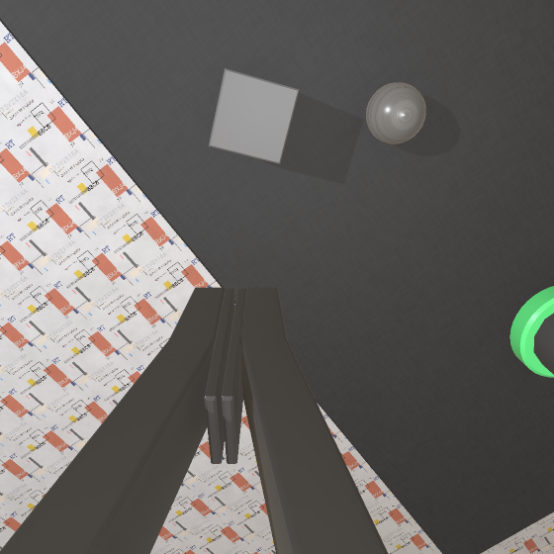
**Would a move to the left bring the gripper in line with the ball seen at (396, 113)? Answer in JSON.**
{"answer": false}

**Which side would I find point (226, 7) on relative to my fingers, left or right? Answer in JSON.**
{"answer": "left"}

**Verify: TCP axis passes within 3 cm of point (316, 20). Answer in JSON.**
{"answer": false}

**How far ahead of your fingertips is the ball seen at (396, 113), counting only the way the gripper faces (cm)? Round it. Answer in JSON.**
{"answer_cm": 26}

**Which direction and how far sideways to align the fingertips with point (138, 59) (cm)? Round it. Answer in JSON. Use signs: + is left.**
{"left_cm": 9}

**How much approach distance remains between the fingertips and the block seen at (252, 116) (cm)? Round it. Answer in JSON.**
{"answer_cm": 24}

